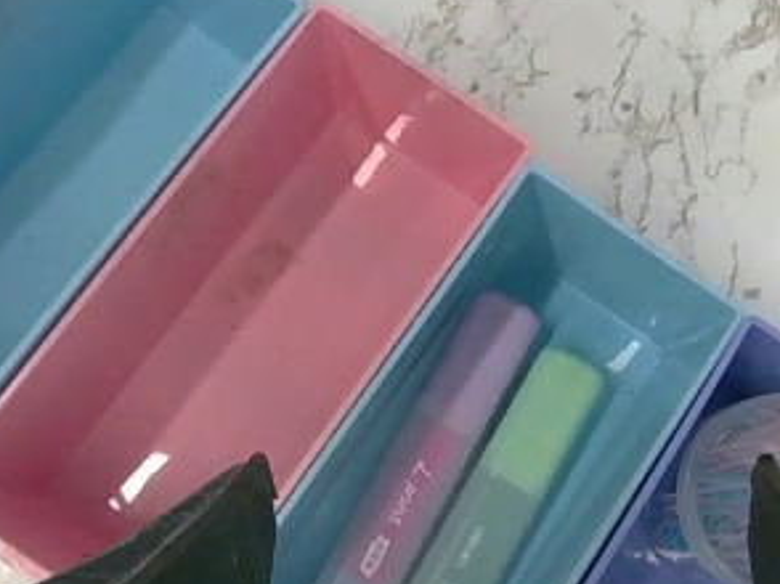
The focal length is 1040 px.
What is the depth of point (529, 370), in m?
0.34
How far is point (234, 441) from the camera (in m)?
0.33
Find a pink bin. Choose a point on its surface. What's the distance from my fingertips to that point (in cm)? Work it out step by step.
Where the fingertips would meet: pixel (509, 492), depth ~ 14.9 cm
Pink bin: pixel (242, 317), depth ~ 33.8 cm
Forward = object depth - fingertip depth = 33.8 - 14.9 = 18.9 cm
Right of the fingertips ~ -8.9 cm
Down from the fingertips ~ -3.1 cm
Total distance = sqrt(forward**2 + right**2 + down**2) = sqrt(18.9**2 + (-8.9)**2 + (-3.1)**2) = 21.1 cm
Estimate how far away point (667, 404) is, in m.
0.30
